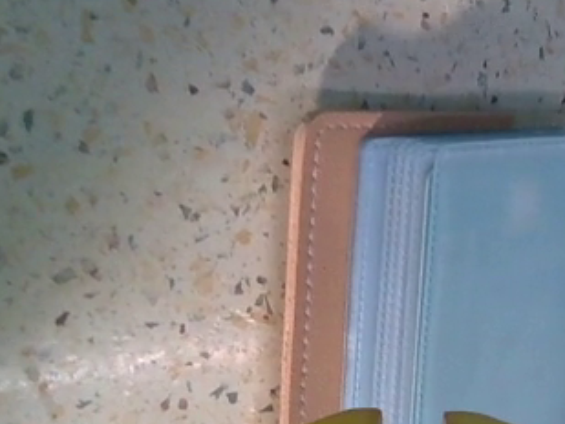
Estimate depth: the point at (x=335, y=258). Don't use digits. Five inches
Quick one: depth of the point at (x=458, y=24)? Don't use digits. Six inches
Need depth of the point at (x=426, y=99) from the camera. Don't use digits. Six inches
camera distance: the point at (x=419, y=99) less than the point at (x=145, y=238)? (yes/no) No
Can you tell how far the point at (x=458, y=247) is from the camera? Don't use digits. Six inches
